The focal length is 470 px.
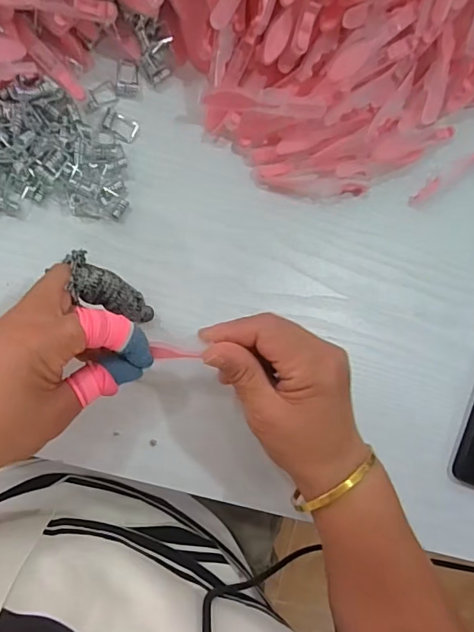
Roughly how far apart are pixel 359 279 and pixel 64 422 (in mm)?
240

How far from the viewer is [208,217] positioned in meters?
0.348

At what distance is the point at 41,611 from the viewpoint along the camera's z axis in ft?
0.662

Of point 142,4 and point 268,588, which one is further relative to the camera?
point 268,588

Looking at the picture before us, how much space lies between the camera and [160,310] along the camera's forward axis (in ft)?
1.084

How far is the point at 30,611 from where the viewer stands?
0.199m

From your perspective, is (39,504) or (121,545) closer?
(121,545)

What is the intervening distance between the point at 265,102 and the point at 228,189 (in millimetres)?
58

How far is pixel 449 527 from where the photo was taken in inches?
14.59

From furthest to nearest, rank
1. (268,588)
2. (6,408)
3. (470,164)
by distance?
1. (268,588)
2. (470,164)
3. (6,408)

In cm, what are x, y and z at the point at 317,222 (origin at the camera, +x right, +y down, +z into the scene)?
(5.7, -6.6, 36.7)

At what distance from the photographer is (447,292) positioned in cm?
39.0

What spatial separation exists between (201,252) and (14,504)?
0.239 m

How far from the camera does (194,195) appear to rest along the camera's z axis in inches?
13.67

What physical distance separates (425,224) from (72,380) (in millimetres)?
295

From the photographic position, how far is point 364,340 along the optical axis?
0.365 meters

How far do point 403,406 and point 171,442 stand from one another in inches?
7.13

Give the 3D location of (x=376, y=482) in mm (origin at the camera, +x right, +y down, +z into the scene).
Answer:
(86, 105, 288)

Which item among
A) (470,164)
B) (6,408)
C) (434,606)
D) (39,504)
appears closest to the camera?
(6,408)

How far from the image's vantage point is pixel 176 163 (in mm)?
346

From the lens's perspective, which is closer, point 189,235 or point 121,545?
point 121,545

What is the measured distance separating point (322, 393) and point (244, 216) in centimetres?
15.9

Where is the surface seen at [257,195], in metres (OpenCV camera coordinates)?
(0.013, -0.085, 0.359)
